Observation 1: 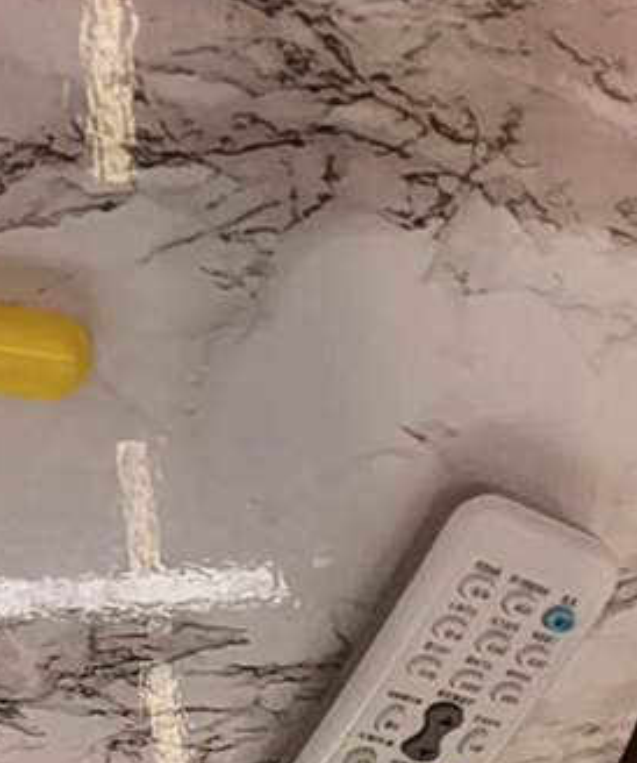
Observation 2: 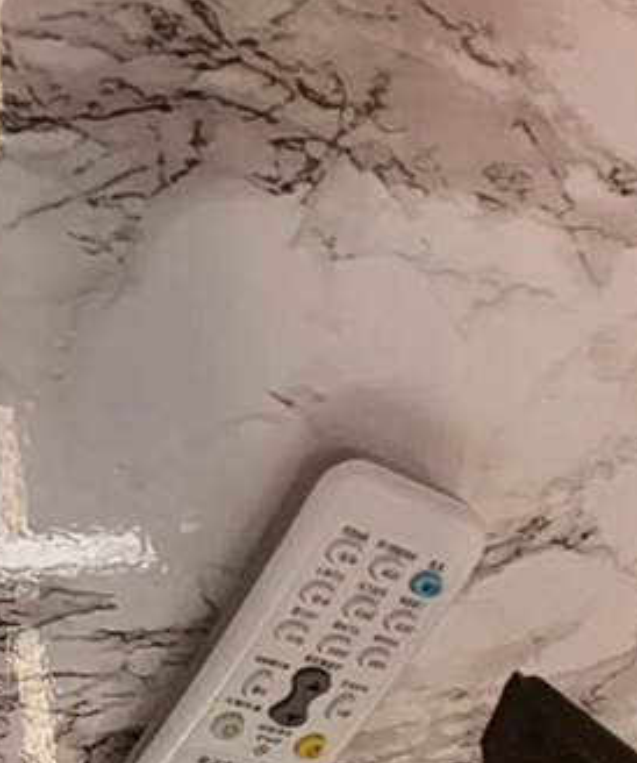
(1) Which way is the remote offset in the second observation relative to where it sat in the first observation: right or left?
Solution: left
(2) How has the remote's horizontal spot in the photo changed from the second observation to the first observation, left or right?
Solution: right
